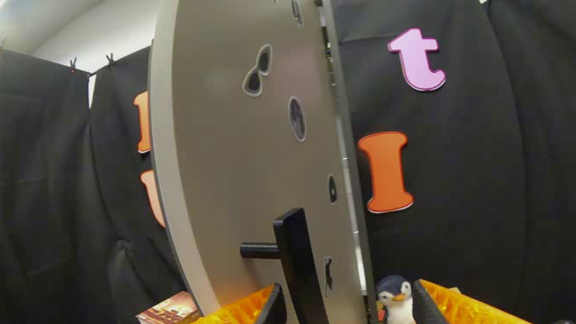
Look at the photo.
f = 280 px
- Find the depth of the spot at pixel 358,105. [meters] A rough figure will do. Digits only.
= 0.96
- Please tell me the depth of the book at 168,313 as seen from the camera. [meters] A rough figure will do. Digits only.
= 0.74
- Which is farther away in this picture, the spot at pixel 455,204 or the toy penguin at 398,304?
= spot at pixel 455,204
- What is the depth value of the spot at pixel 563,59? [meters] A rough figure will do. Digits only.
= 0.52
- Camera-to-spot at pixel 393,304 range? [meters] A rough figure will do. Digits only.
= 0.65
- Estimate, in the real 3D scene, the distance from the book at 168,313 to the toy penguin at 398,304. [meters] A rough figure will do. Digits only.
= 0.71
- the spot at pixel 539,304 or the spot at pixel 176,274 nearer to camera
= spot at pixel 539,304
